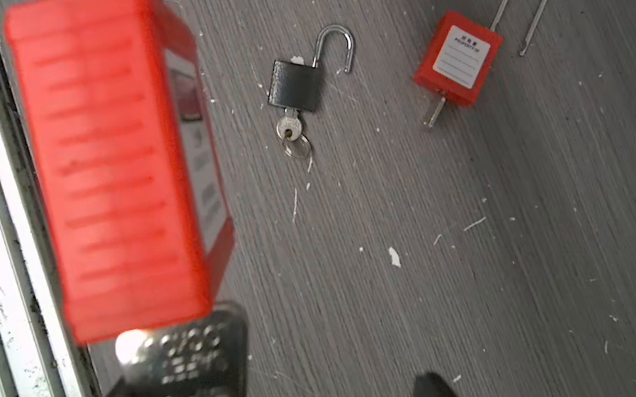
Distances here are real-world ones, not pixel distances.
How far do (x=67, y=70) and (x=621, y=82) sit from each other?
36.3cm

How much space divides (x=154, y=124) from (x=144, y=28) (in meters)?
0.01

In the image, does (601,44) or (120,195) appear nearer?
(120,195)

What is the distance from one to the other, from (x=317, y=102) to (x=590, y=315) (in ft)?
0.72

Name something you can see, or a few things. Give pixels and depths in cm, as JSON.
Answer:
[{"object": "small black padlock", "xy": [296, 85], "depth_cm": 30.5}, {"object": "silver key", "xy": [197, 371], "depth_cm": 8.6}]

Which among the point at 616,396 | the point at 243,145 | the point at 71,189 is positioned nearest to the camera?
the point at 71,189

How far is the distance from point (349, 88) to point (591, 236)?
0.601ft

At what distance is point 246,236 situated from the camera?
1.058ft

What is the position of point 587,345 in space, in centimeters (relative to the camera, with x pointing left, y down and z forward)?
(-17.3, 8.6, 34.0)

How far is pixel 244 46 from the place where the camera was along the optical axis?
0.31 meters

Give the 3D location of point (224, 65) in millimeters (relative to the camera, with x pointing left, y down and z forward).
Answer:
(65, -86, 313)

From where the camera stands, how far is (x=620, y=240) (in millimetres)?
337

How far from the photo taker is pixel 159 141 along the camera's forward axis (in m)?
0.06

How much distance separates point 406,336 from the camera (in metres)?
0.33

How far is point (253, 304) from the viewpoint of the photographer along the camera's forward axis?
32.6 centimetres

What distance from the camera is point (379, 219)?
1.070 feet

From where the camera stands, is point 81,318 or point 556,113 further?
point 556,113

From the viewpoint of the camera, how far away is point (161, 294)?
2.65 inches
